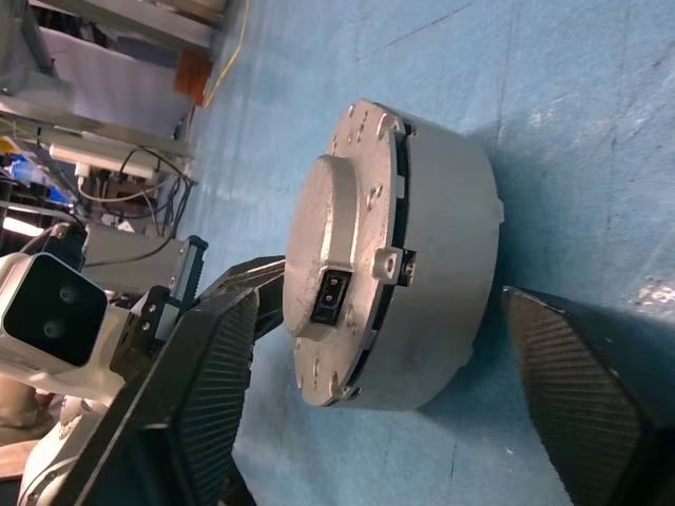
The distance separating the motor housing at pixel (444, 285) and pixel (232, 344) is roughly 4.7 cm.
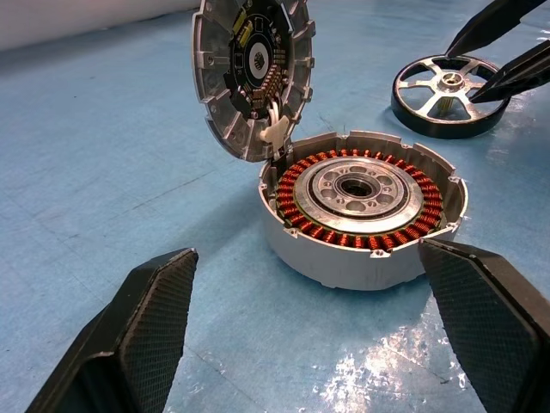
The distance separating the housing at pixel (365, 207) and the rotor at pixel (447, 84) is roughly 17.0 cm.
